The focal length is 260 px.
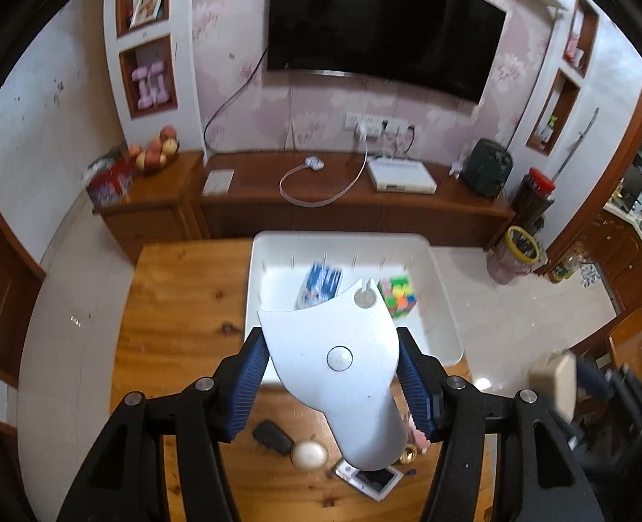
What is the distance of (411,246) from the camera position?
0.460m

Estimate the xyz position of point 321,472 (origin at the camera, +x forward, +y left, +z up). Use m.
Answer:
(0.274, 0.002, -0.297)

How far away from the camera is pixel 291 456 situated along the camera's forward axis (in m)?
0.280

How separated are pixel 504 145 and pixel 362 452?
1791 millimetres

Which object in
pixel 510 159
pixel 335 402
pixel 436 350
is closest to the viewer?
pixel 335 402

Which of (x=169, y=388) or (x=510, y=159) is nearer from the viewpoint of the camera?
(x=169, y=388)

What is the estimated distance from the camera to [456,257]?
4.569 ft

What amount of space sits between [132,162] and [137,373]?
96.8 centimetres

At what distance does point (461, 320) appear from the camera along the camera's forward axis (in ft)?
3.762

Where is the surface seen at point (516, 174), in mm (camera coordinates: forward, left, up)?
(1252, -1257, 571)

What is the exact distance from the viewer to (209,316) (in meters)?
0.408

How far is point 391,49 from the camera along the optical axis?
31.26 inches

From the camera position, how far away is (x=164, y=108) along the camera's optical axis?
87.6cm

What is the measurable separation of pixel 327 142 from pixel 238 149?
1.545 ft

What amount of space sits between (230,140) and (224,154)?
8.5 cm

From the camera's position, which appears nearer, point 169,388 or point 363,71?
point 169,388

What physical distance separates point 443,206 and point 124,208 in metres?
1.431

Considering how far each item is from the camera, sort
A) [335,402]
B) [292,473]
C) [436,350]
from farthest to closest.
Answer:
[436,350] > [292,473] > [335,402]

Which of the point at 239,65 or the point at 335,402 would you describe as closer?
the point at 335,402

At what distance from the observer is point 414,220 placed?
1.207m

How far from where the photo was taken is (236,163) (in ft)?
3.856

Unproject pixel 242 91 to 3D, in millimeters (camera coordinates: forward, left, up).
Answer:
(974, 368, 786)

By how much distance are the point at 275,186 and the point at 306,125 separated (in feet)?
1.248
